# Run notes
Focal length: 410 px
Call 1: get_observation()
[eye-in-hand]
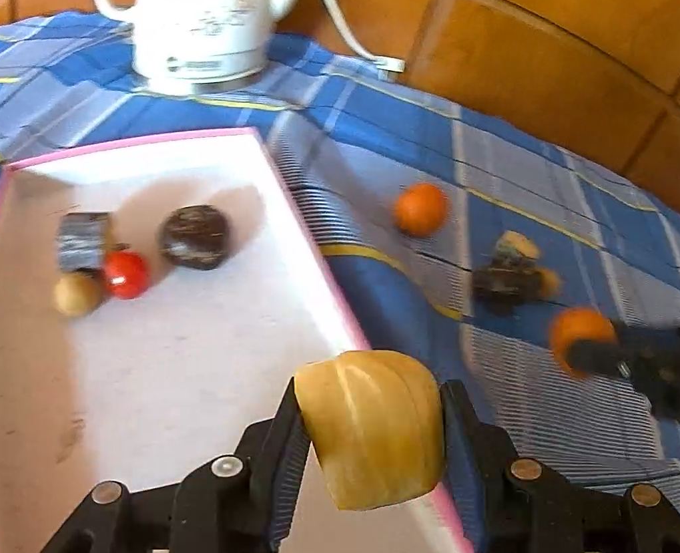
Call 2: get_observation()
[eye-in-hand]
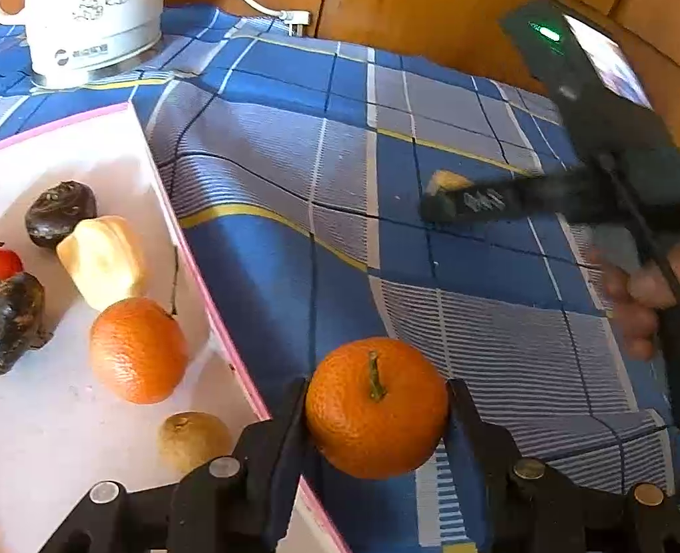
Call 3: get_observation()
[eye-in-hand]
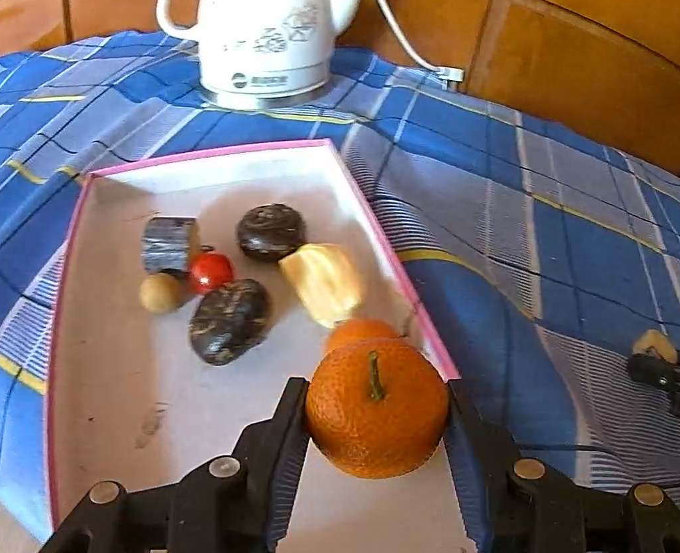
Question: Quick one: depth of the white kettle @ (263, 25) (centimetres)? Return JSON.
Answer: {"value_cm": 33.5}

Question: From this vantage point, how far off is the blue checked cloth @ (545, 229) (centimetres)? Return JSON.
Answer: {"value_cm": 32.4}

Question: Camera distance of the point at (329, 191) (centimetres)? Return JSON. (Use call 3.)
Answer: {"value_cm": 29.9}

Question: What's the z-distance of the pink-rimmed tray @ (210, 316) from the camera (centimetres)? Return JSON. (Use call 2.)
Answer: {"value_cm": 15.8}

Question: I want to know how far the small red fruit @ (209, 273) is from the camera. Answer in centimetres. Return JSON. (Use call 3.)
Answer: {"value_cm": 21.5}

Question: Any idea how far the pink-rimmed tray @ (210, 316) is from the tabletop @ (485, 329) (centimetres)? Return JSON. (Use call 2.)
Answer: {"value_cm": 14.9}

